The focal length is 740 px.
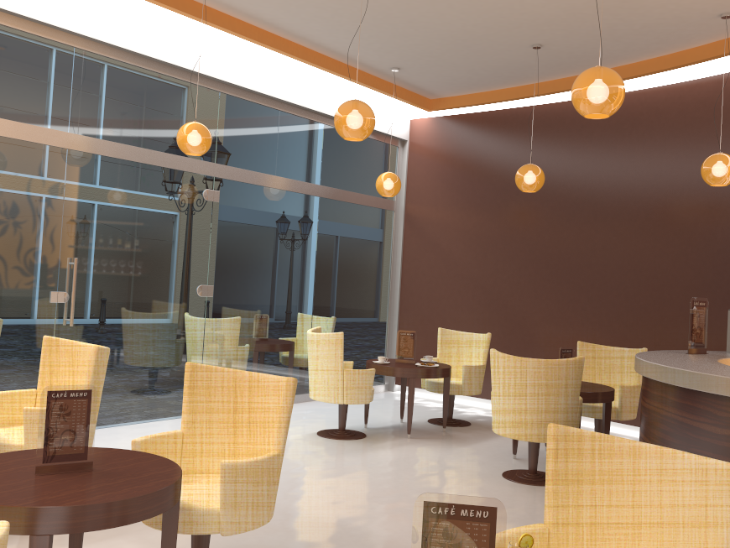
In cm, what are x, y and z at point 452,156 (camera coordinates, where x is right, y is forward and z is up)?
(117, 991, 157)

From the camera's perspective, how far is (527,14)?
6.70 meters

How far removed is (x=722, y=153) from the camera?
6310 mm

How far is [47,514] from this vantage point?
2.49 m

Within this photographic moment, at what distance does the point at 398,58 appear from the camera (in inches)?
325

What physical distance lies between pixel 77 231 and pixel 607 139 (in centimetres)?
574

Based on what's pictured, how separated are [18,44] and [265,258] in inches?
131

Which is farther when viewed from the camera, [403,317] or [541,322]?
[403,317]

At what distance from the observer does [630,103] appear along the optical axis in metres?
8.25

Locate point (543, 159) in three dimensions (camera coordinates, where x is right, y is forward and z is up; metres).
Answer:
(2.18, 9.03, 1.39)

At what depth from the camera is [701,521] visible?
2295 mm

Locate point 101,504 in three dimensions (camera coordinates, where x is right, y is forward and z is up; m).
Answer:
(-0.89, 2.57, -0.79)

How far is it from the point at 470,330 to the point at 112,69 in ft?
17.3

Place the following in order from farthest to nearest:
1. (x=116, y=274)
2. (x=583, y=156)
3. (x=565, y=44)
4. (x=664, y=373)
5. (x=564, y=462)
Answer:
(x=583, y=156) > (x=565, y=44) > (x=116, y=274) > (x=664, y=373) > (x=564, y=462)

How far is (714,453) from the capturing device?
394 cm

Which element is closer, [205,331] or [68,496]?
[68,496]

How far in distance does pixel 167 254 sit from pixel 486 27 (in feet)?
12.5

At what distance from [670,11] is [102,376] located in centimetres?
548

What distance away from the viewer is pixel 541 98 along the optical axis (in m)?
9.10

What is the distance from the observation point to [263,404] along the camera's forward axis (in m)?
3.78

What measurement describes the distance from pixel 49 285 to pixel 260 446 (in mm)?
3589

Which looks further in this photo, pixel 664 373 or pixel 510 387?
pixel 510 387

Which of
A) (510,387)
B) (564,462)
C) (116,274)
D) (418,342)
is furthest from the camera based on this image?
(418,342)
